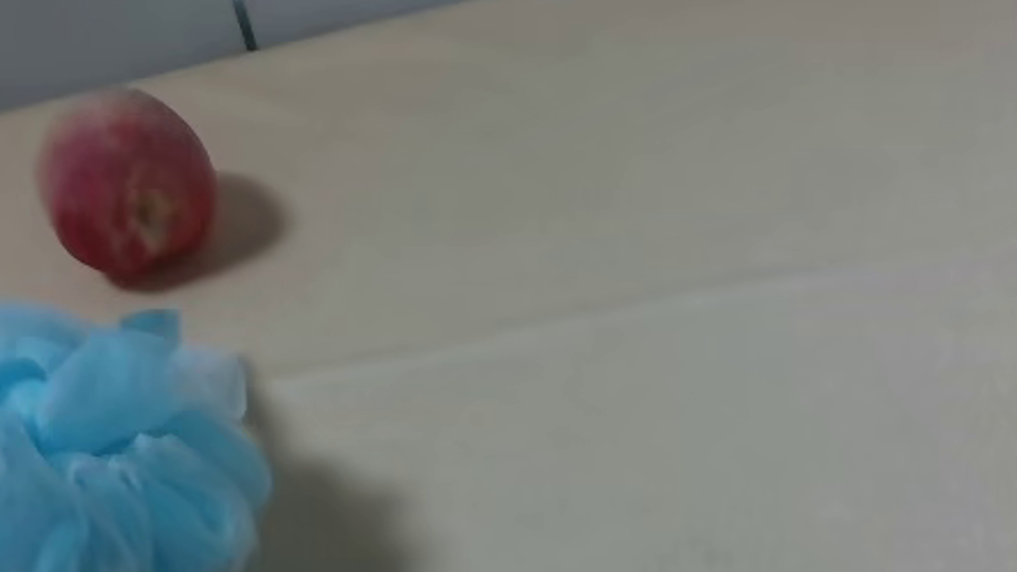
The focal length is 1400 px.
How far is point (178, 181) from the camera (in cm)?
55.0
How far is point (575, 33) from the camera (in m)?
0.653
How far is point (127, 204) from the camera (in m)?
0.542
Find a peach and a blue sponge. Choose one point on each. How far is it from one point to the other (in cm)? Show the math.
Peach: pixel (123, 171), depth ≈ 53.5 cm
Blue sponge: pixel (12, 522), depth ≈ 36.2 cm
Offset in the image plane ≈ 12.5 cm
Depth offset = 53.5 − 36.2 = 17.3 cm
Straight-line distance = √(offset in the image plane² + depth offset²) = √(12.5² + 17.3²) = 21.3 cm
